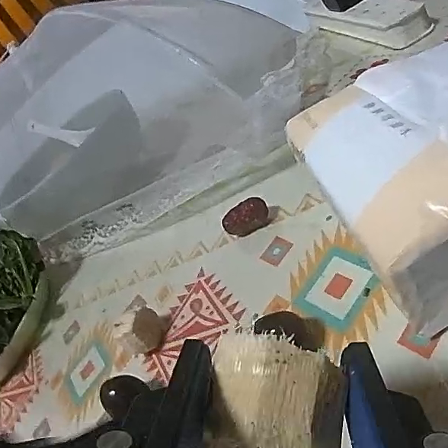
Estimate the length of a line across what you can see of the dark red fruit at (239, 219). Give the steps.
Real size ≈ 3.2 cm
Edges: (223, 228), (267, 206)
Apparent size = √((267 − 223)² + (228 − 206)²) = 49 px
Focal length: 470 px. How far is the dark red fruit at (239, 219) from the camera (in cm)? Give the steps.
Distance from the camera = focal length × real size / apparent size = 470 × 3.2 / 49 = 30.7 cm
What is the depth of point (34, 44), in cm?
43.5
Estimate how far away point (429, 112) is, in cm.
18.6
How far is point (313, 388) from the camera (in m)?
0.10
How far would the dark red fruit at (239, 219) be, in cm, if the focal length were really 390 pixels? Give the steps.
Distance from the camera = focal length × real size / apparent size = 390 × 3.2 / 49 = 25.5 cm
